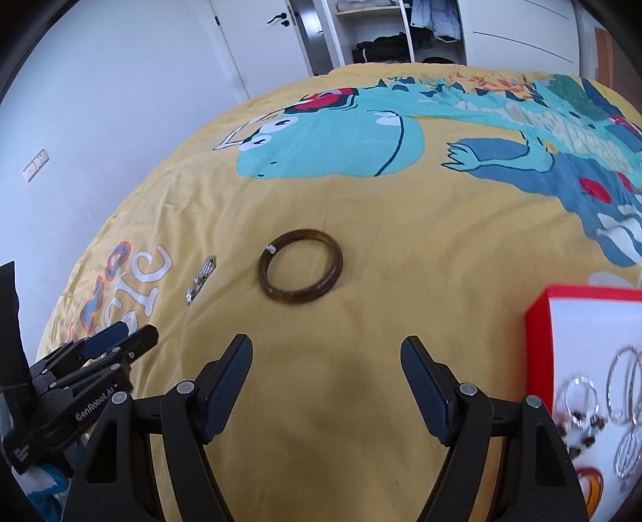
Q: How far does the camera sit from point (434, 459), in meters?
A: 0.106 meters
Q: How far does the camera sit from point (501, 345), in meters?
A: 0.132 meters
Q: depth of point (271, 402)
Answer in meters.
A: 0.153 meters
